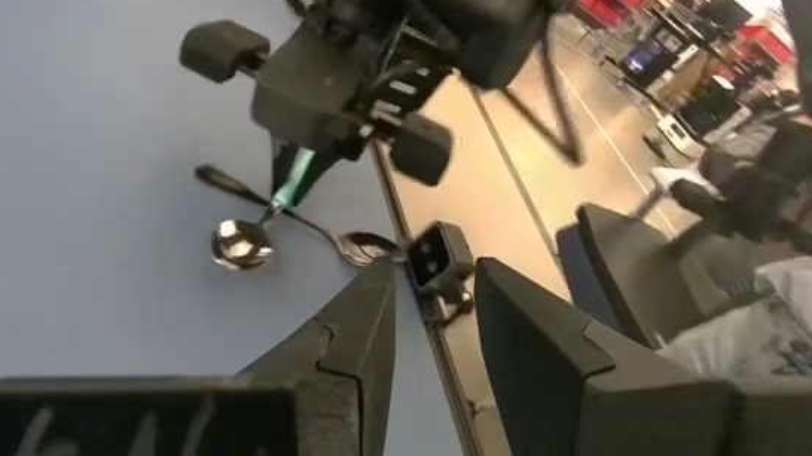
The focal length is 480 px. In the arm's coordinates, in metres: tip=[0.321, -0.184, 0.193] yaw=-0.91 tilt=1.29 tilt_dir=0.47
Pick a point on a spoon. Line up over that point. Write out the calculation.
Spoon: pixel (362, 247)
Spot straight below the gripper: below the picture
Offset right in the picture ≈ 0.076 m
Offset up in the picture ≈ 0.198 m
Picture right, in the arm's axes = (cos(yaw), sin(yaw)) = (cos(-0.91), sin(-0.91)) = (0.614, -0.790)
Picture up, in the arm's axes = (-sin(yaw), cos(yaw)) = (0.790, 0.614)
Move = offset right × picture right + offset up × picture up = 0.076 × (0.614, -0.790) + 0.198 × (0.790, 0.614) = (0.203, 0.062) m
Goal = tip + move = (0.321, -0.184) + (0.203, 0.062) = (0.524, -0.122) m
Length of the move = √(0.203² + 0.062²) = 0.212 m
Lined up to begin with (within 0.02 m)? 0.212 ≥ 0.02, so no
